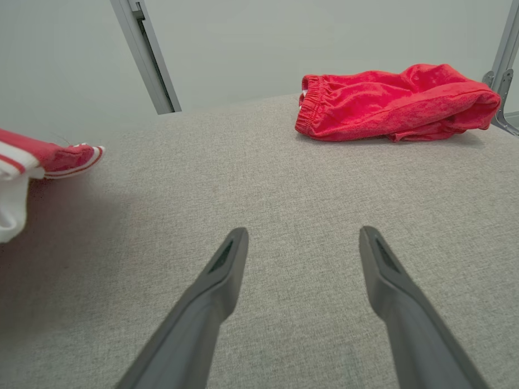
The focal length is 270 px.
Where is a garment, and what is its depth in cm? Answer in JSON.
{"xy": [423, 103], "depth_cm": 27.7}
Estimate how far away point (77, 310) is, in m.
0.165
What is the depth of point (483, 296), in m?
0.163
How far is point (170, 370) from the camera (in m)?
0.056
